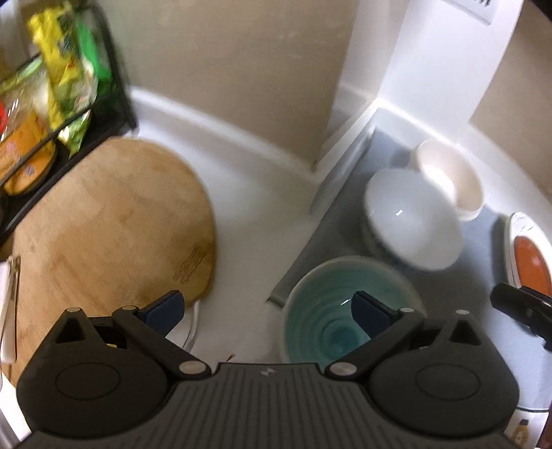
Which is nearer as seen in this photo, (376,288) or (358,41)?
(358,41)

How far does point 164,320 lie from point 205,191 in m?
0.193

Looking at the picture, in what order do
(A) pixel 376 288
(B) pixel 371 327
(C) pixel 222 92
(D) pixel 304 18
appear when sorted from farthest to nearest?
(C) pixel 222 92, (A) pixel 376 288, (D) pixel 304 18, (B) pixel 371 327

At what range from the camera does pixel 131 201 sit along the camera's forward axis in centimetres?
26.1

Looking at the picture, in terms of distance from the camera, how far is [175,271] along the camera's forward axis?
22.5 centimetres

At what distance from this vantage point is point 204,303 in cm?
23.0

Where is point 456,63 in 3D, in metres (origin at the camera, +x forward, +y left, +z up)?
(0.230, -0.260, 0.237)

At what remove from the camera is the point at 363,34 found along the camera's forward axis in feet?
0.483

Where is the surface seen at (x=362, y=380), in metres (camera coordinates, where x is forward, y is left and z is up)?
(0.057, -0.024, -0.040)

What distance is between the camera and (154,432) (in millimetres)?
35

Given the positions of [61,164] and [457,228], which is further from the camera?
[61,164]

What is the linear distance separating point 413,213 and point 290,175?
152mm

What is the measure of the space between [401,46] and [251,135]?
0.875 ft

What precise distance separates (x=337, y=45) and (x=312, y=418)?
0.203 m

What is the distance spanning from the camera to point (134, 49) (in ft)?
0.819

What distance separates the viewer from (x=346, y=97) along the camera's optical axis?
208 mm

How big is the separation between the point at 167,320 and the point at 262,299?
0.437 ft

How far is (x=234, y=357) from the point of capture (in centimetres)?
20.6

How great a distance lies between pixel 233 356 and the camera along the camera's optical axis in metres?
0.206

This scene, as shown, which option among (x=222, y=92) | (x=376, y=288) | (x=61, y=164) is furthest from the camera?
(x=61, y=164)

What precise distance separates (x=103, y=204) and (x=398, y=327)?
310 millimetres

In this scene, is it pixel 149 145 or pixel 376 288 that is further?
pixel 149 145

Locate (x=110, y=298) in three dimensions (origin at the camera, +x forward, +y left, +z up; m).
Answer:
(0.203, 0.154, -0.064)
